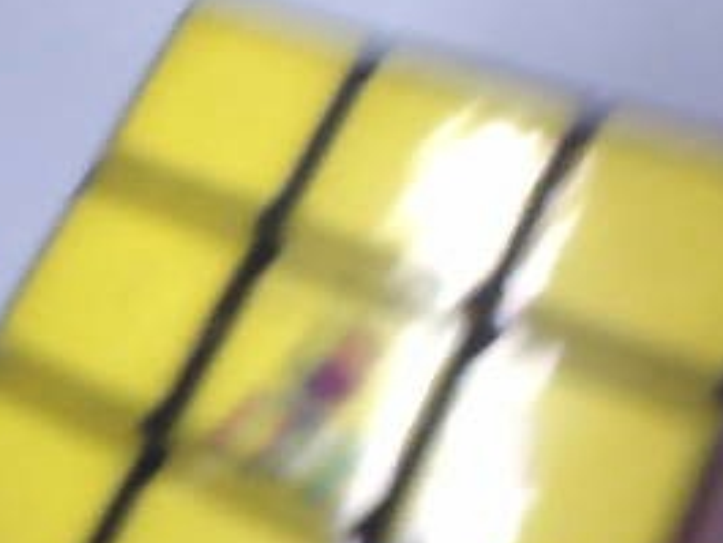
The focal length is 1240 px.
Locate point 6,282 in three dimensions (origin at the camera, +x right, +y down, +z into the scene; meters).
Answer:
(-0.051, 0.001, 0.173)

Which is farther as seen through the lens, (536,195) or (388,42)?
(388,42)

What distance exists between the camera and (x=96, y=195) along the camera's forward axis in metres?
0.108

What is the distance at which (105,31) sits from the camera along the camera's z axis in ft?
0.621

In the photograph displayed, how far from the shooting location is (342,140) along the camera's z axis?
0.106 meters

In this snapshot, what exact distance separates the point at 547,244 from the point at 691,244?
0.41 inches

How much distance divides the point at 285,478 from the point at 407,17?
10.1cm

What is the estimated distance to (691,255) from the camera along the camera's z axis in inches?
3.78

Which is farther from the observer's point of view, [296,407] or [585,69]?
[585,69]

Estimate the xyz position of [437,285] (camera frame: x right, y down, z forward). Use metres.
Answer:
(0.006, 0.001, 0.098)

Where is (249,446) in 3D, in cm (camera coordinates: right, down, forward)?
(-0.9, 1.4, 9.6)

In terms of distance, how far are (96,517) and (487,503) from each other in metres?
0.030

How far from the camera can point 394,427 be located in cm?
9.4

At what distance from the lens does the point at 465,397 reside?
0.310 ft

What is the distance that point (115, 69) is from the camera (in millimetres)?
186

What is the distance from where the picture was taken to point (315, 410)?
3.78 inches

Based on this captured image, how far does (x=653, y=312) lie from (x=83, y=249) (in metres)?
0.047

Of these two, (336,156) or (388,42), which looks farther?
(388,42)

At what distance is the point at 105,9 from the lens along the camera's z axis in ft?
0.627
